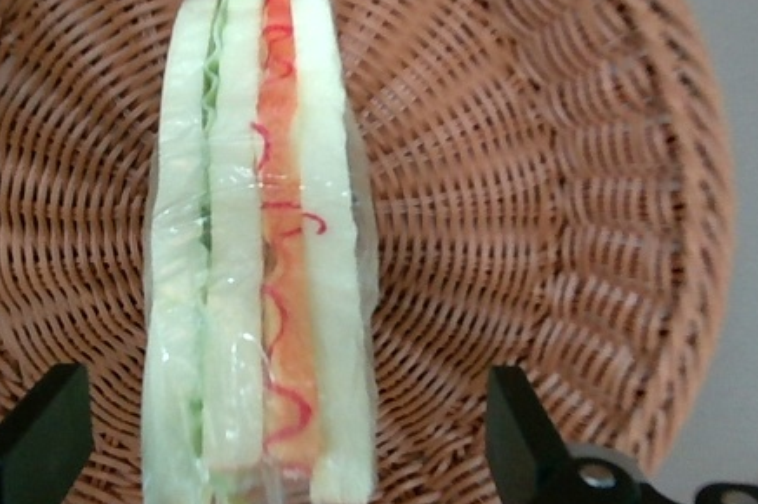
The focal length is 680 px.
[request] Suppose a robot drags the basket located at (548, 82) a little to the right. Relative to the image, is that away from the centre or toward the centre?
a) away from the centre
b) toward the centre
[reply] a
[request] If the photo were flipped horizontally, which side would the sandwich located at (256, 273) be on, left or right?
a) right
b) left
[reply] a
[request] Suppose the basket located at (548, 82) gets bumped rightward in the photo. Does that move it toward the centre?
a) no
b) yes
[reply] a
